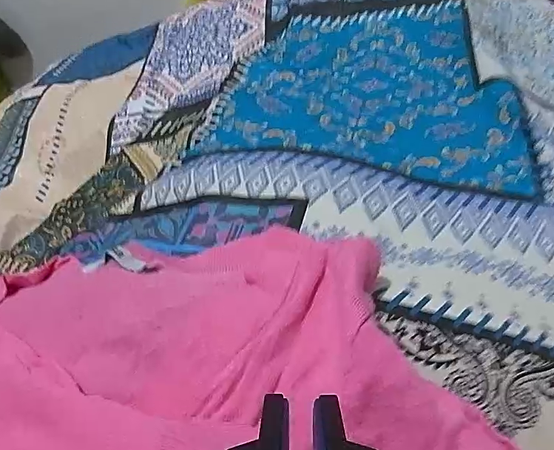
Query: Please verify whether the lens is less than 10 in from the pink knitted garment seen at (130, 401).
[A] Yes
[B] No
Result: A
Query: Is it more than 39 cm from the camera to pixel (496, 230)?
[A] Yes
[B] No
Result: B
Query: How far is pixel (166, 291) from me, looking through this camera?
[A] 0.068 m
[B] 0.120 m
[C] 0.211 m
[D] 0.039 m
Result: C
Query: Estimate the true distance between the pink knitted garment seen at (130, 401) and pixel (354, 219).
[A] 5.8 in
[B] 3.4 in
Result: A
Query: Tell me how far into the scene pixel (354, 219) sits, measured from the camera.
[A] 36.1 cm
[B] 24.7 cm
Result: B
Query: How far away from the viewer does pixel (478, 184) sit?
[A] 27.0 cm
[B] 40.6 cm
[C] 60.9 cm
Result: A
